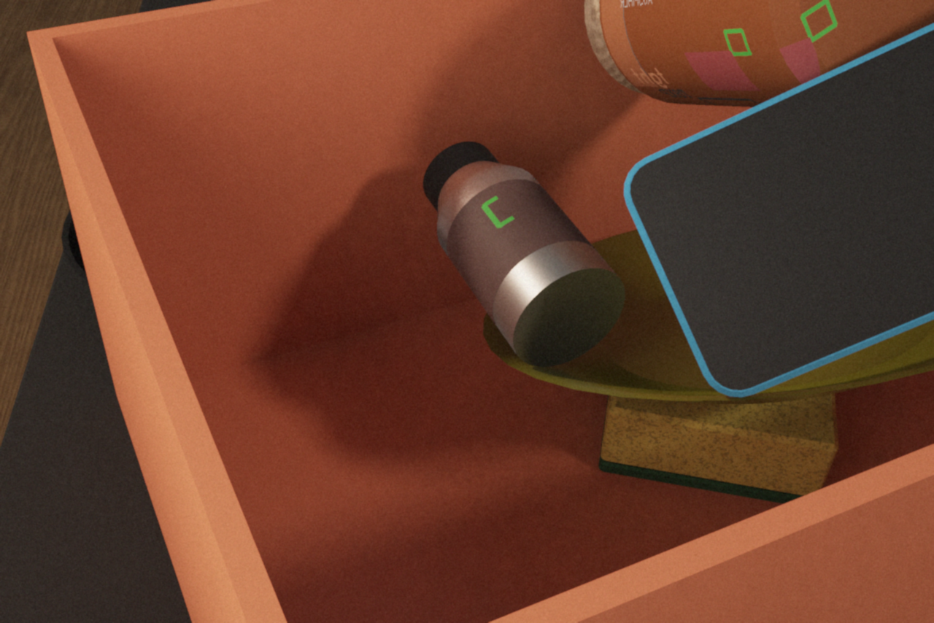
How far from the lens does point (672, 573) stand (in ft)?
0.695

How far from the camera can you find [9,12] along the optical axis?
7.469 ft

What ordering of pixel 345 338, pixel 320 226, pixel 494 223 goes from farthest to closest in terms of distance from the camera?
1. pixel 345 338
2. pixel 320 226
3. pixel 494 223

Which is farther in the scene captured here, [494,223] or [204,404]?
[204,404]

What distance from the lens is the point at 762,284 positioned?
0.312 m

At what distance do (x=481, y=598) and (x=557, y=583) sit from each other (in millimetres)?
29

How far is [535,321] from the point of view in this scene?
359 mm

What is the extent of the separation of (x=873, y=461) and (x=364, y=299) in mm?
226

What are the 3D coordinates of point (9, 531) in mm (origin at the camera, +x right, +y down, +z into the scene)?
(-172, 83, 415)

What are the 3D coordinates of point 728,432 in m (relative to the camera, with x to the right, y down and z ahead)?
(0.099, 0.046, 0.416)

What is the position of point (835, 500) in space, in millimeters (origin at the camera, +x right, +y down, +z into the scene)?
(76, 39, 227)

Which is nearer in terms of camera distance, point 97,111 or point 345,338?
point 97,111

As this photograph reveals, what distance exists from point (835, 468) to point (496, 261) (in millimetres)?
184

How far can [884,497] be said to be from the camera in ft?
0.752

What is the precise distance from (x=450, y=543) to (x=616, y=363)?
0.304 ft

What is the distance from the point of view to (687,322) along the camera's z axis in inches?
12.46

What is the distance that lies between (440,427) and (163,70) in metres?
0.180

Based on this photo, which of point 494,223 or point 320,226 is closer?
point 494,223

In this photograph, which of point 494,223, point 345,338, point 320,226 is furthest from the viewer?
point 345,338

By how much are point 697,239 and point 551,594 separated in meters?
0.154

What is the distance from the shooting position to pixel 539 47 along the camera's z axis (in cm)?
44.1

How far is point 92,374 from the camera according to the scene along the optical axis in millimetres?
477

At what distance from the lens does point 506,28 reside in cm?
42.8
